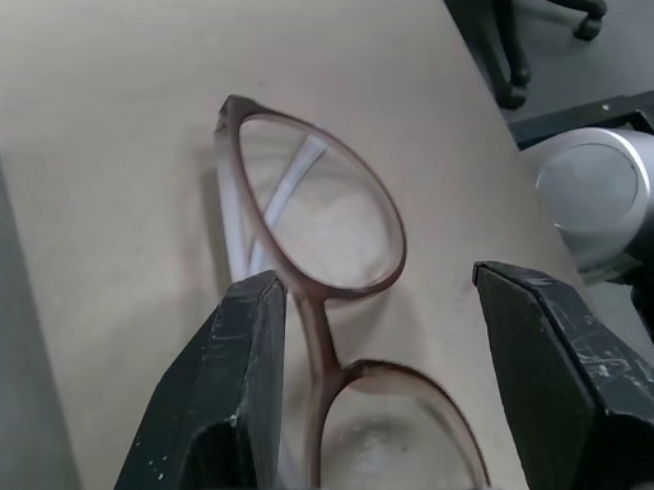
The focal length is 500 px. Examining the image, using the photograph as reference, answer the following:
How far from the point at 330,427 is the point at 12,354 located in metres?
0.069

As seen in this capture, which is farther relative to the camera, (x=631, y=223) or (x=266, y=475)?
(x=631, y=223)

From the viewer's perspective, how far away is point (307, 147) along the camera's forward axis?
0.456 feet

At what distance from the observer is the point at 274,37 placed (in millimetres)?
155

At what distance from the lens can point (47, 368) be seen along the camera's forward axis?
0.109 meters

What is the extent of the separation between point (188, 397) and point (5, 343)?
0.210 feet

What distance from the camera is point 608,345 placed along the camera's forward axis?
69mm

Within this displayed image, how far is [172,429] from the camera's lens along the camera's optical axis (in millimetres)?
62

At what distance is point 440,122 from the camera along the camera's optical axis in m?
0.149

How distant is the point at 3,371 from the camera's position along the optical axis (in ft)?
0.336

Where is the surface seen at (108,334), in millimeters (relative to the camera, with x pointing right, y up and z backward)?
(-49, -20, -115)

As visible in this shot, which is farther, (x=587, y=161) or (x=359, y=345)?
(x=587, y=161)

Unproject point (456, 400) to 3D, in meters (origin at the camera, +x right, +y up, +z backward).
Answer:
(0.030, -0.036, -0.116)

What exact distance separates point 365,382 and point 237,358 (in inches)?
2.02

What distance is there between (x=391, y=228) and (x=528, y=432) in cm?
6.3

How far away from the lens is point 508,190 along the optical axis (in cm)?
14.2

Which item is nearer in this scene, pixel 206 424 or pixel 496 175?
pixel 206 424

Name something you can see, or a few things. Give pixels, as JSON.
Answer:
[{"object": "glasses", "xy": [327, 252]}]
